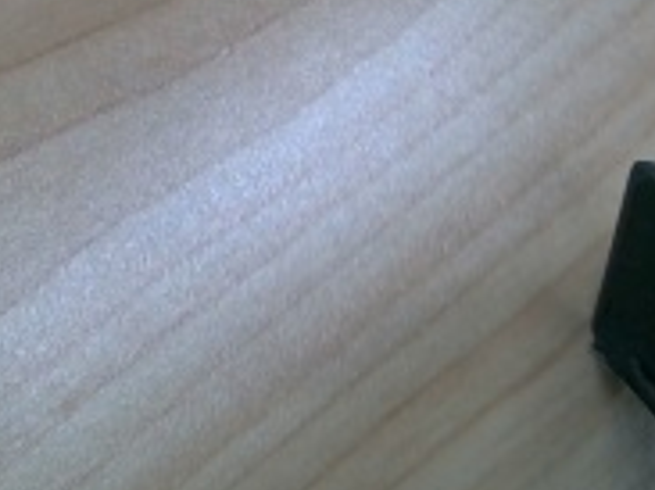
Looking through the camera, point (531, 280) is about 10.8cm away.
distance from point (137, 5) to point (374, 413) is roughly 6.6cm
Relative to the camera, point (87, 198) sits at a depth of 9.9cm.
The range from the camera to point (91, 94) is 10.4cm.
